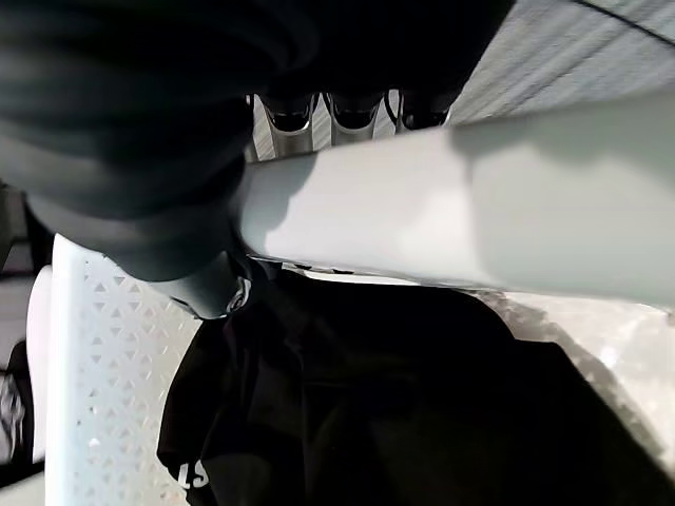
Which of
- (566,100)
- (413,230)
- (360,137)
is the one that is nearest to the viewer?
(413,230)

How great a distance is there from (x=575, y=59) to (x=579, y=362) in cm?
51.2

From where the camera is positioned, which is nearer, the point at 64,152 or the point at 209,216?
the point at 64,152

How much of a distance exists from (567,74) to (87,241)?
0.634 meters

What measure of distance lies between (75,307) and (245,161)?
0.132 m

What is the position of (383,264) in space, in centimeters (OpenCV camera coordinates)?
(1.4, -0.1, 7.3)

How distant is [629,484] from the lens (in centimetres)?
13.5

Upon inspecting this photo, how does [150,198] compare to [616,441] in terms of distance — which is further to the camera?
[616,441]

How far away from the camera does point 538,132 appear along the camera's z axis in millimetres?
49

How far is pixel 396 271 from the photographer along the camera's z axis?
0.246 ft

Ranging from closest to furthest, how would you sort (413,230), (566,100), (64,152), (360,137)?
(64,152) → (413,230) → (360,137) → (566,100)

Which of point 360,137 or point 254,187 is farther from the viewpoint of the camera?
point 360,137

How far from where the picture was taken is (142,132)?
0.145ft

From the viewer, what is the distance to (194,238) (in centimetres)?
6.6

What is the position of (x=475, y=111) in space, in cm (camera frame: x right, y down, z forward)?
(25.6, -26.0, 55.0)

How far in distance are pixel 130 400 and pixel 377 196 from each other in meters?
0.181

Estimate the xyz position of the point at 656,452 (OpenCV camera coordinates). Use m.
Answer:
(0.152, 0.083, 0.145)

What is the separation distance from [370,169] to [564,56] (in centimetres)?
60.2

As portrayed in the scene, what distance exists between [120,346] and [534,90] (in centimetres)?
61.8

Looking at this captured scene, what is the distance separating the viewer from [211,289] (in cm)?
8.7

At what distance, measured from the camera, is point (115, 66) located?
1.49 inches

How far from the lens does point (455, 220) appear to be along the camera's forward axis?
59 millimetres

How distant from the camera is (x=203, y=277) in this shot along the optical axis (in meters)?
0.080
